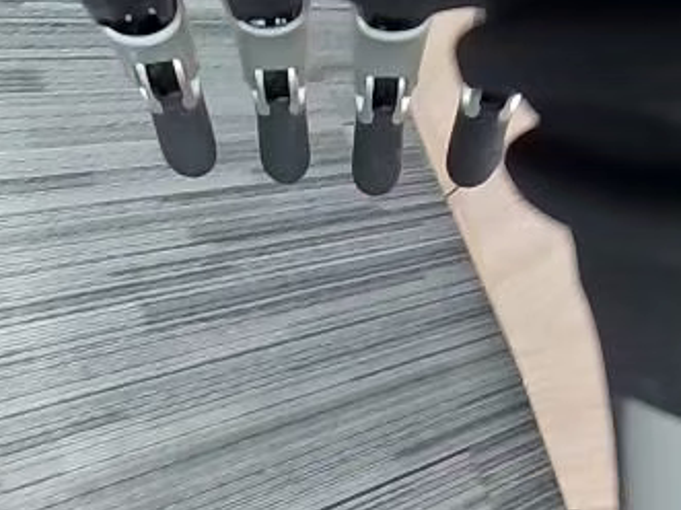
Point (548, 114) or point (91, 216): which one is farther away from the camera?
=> point (91, 216)
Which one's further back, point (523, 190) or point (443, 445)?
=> point (443, 445)
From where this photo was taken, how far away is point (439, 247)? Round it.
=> approximately 73 centimeters
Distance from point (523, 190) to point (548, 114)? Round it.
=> approximately 1 centimeter
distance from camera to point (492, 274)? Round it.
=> approximately 72 centimeters
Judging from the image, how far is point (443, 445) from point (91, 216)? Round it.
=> approximately 40 centimeters
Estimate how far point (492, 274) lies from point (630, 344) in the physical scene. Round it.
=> approximately 67 centimeters
